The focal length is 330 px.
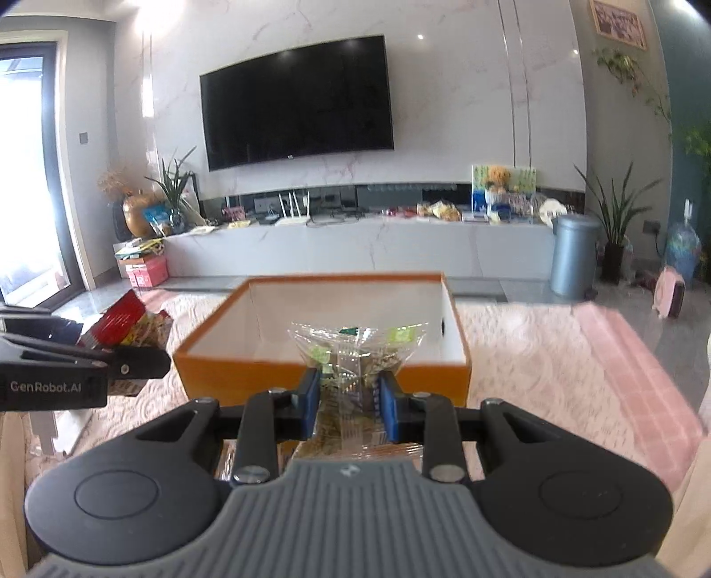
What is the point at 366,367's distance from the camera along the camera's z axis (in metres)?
0.124

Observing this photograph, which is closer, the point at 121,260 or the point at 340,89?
the point at 340,89

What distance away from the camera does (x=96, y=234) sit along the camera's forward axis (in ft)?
6.979

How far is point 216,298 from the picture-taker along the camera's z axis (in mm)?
711

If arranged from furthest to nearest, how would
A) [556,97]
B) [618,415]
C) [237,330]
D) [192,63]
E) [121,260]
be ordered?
1. [121,260]
2. [192,63]
3. [556,97]
4. [237,330]
5. [618,415]

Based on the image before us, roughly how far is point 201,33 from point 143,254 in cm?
159.1

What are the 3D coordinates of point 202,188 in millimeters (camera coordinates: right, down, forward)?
(-1045, -778, 2063)

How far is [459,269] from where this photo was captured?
1.698 m

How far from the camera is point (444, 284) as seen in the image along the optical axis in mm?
431

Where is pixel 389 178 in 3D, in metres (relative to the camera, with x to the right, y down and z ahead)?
(0.207, -0.689, 1.807)

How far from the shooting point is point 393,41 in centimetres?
140.9

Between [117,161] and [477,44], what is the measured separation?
274.6 centimetres

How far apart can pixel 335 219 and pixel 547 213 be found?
1.160 m

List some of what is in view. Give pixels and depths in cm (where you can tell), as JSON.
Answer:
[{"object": "orange box", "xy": [240, 378], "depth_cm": 29.5}, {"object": "pink lace cloth", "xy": [556, 356]}, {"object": "Mimi bag", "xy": [129, 329], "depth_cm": 14.6}, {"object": "grey bin", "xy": [573, 254], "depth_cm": 132.0}, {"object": "white TV bench", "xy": [356, 249], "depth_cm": 177.8}]

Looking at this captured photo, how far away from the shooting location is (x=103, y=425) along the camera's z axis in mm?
343

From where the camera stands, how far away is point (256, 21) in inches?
57.55

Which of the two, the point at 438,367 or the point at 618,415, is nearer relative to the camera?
the point at 438,367

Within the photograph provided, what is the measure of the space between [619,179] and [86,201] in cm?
381.7
